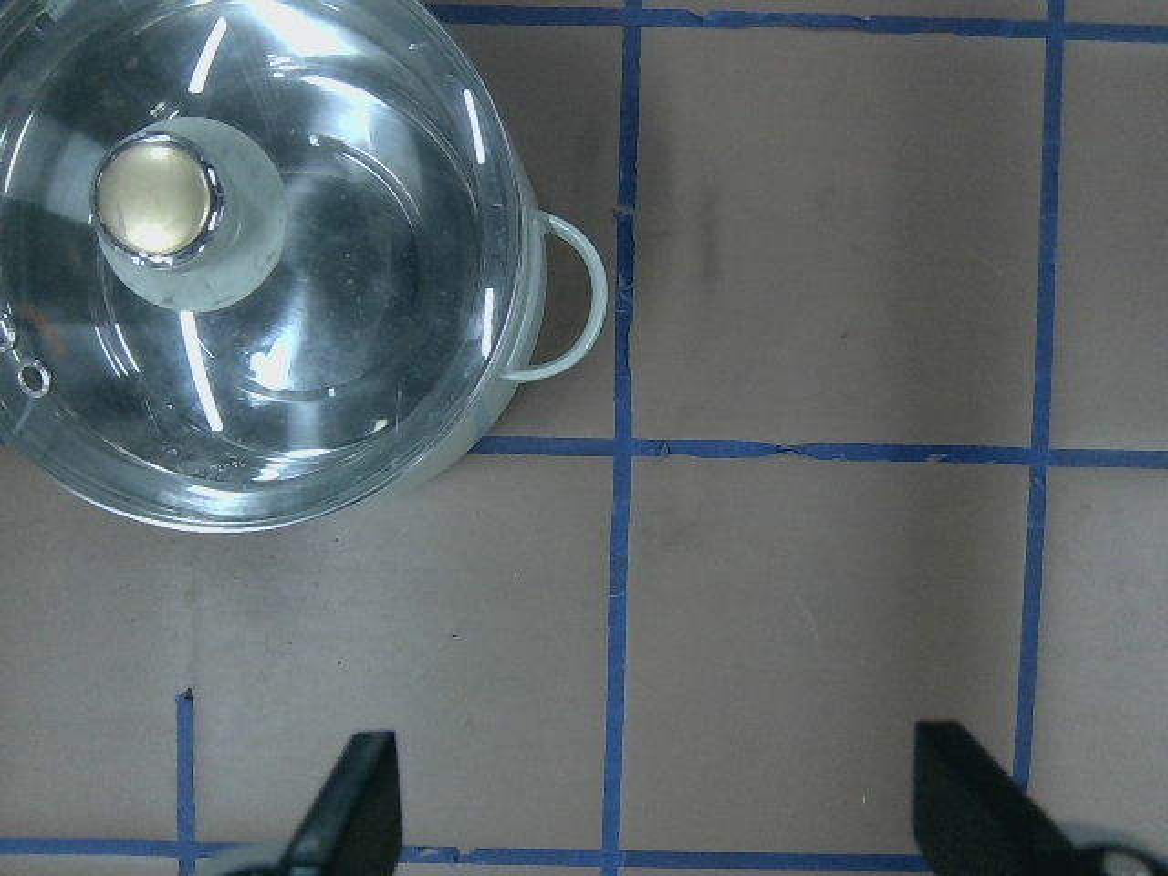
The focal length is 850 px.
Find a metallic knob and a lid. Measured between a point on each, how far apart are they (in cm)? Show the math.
Metallic knob: at (156, 196), depth ≈ 27.8 cm
Lid: at (261, 210), depth ≈ 30.3 cm
Difference in the image plane ≈ 2.5 cm
Depth difference = 30.3 − 27.8 = 2.5 cm
Straight-line distance = √(difference in the image plane² + depth difference²) = √(2.5² + 2.5²) = 3.5 cm
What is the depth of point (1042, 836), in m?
0.11
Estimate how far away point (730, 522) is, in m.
0.48
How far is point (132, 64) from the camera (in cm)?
36.7
